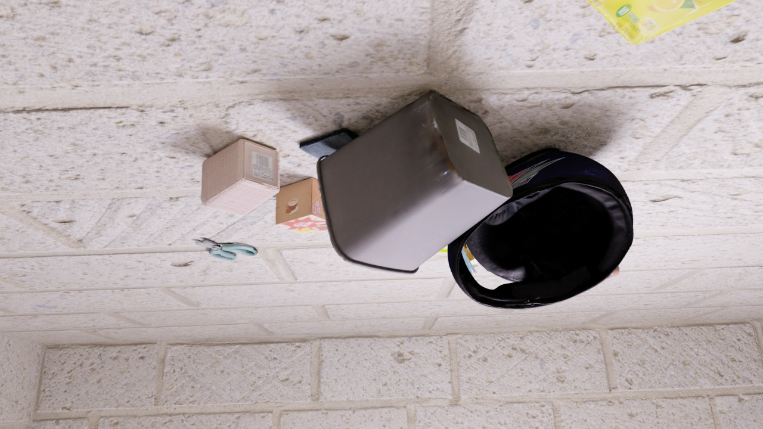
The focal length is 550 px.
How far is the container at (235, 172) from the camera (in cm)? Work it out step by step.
Edge pixels: (201, 176), (278, 176)
True span across the view ≈ 12.8 cm
Span in pixels = 278 - 201 = 77 px
Depth = focal length · true span / span in pixels = 550 · 12.8 / 77 = 91.4 cm
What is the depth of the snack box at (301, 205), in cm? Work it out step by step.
Edge pixels: (307, 178), (306, 233)
True span across the view ≈ 10.7 cm
Span in pixels = √((307 - 306)² + (233 - 178)²) = 55 px
Depth = focal length · true span / span in pixels = 550 · 10.7 / 55 = 107.0 cm
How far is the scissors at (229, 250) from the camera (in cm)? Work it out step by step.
Edge pixels: (195, 243), (257, 252)
True span across the view ≈ 16.2 cm
Span in pixels = √((257 - 195)² + (252 - 243)²) = 63 px
Depth = focal length · true span / span in pixels = 550 · 16.2 / 63 = 141.4 cm
